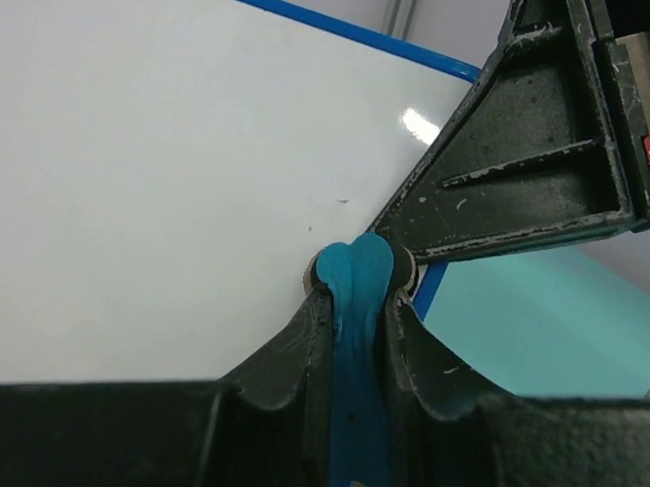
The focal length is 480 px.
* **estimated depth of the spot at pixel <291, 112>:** 17.5 centimeters
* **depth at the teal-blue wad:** 13.4 centimeters
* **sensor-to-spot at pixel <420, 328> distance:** 11.0 centimeters
